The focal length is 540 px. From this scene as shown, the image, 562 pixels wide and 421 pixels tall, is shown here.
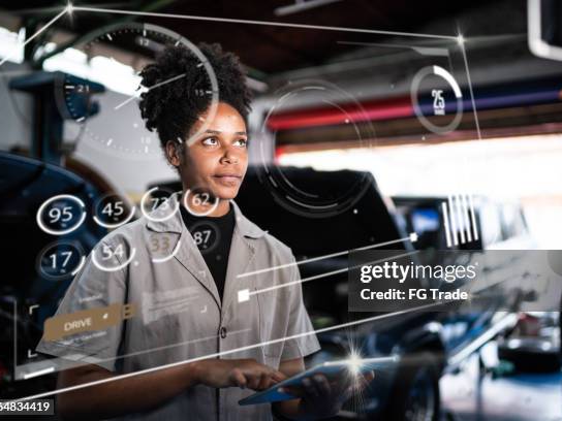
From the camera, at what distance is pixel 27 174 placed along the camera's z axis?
4.91 feet

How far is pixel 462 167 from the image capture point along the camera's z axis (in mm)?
1466

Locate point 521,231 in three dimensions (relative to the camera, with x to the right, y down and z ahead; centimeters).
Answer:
(65, 6, 145)

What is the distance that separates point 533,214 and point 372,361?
594 mm

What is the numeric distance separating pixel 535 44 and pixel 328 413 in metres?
1.11

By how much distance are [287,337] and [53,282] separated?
65 cm

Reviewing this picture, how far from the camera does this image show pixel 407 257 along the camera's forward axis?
1.45 m

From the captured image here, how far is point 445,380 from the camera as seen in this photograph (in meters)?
1.65

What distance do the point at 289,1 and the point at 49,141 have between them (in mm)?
777

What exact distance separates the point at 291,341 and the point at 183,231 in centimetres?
41

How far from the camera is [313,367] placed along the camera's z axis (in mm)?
1424

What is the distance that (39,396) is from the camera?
1454 mm

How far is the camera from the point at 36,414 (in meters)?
1.46

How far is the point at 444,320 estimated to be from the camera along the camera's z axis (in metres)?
1.52

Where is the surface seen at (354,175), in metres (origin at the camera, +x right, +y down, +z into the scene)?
(0.20, -0.09, 1.47)

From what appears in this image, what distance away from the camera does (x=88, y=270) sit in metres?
1.43

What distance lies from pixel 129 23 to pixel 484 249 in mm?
1163

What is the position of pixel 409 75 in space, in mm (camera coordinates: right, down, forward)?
(359, -376, 1504)
